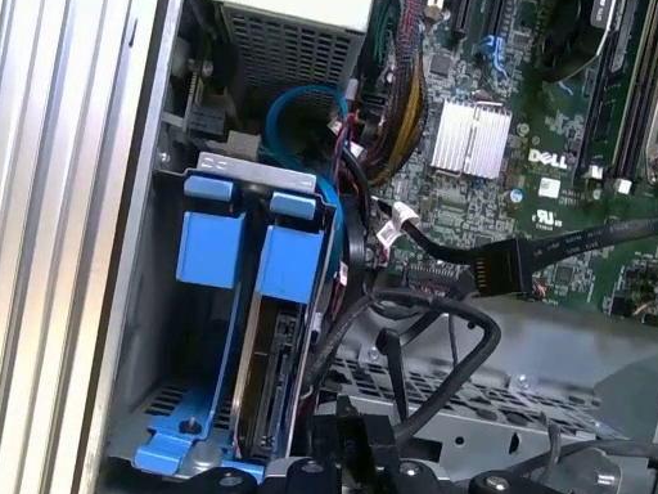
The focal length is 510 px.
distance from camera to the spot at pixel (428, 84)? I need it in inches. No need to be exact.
13

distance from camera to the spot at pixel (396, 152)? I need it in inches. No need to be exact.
10

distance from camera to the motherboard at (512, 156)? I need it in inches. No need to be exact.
13

